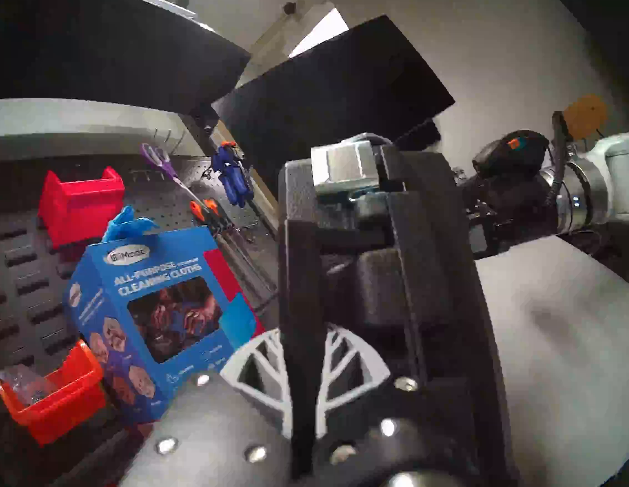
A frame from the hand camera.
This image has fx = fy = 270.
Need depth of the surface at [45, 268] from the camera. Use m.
0.351
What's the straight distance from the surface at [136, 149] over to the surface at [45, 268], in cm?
57.6
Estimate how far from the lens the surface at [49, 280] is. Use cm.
34.9
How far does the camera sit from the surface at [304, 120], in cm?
70.7
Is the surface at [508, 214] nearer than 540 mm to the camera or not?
Yep
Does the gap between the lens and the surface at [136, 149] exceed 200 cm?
Nope
